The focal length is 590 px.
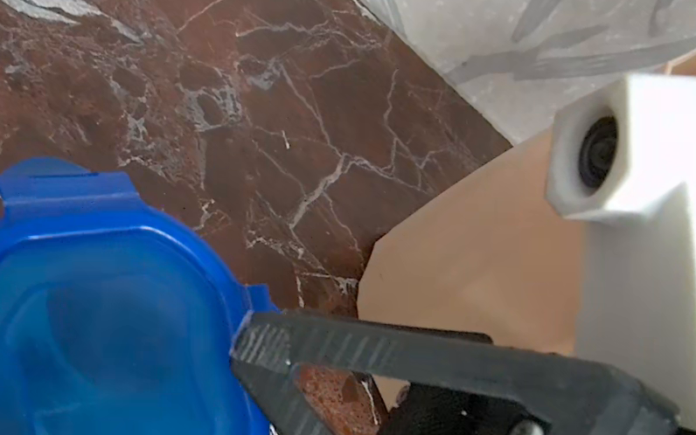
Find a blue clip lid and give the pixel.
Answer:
(82, 394)

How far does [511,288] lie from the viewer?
1.015 ft

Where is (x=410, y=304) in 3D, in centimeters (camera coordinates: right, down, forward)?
(3.2, 4.9, 36.0)

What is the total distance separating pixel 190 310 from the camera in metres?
0.144

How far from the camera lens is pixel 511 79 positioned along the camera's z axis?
61.3cm

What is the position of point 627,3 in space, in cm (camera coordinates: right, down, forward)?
(19.9, -14.7, 55.4)

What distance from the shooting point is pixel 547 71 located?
60.5 centimetres

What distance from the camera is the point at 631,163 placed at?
173 mm

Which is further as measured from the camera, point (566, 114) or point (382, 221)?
point (382, 221)

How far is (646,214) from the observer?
175mm

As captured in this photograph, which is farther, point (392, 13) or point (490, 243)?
point (392, 13)

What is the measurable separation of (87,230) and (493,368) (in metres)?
0.094

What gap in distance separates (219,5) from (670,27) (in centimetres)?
36.2

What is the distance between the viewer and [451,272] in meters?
0.339

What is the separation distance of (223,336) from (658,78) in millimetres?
122

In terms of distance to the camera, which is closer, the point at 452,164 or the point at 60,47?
the point at 60,47

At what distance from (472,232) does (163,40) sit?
0.673ft

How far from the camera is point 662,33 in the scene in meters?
0.571
